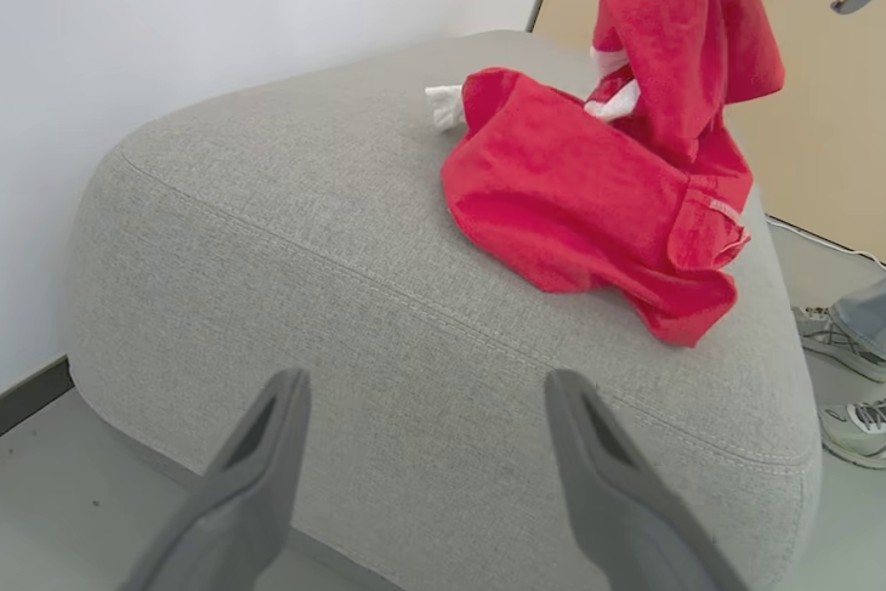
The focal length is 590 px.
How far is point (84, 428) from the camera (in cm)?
57.2
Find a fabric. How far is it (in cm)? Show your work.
Location: (271, 255)
Edges: (154, 122), (810, 525)
Size in pixels = sqrt((810 - 154)^2 + (525 - 122)^2) = 770 px
Physical size: about 49.5 cm
Depth = focal length * physical size / size in pixels = 590 * 49.5 / 770 = 37.9 cm
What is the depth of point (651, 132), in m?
0.349
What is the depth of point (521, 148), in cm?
35.1
